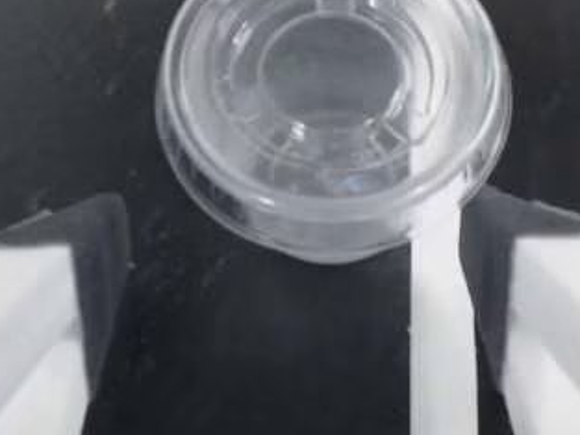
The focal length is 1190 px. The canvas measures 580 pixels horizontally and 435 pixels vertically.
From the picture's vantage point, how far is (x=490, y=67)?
149mm

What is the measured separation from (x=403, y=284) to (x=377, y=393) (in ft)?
0.054

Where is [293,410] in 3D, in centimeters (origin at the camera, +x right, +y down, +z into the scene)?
(0.1, 2.6, 16.3)

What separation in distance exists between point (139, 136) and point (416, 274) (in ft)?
0.156

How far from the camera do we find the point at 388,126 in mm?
148

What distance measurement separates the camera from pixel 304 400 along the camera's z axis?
164 millimetres

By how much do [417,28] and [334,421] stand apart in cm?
5.4

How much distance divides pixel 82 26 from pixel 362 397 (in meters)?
0.075

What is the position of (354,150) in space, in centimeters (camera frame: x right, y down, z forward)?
(0.8, -0.8, 14.7)

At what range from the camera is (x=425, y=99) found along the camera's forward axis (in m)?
0.150

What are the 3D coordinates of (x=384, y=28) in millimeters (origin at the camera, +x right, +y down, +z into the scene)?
(12, -25, 154)

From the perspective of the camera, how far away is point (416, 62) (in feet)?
0.498

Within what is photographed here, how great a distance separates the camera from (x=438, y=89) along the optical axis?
0.150 m

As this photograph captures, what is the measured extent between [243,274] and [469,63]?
0.046m

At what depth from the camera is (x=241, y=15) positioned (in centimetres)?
15.5

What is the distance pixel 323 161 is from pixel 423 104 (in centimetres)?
1.5

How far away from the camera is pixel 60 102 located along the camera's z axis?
0.185 metres

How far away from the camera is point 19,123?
184mm
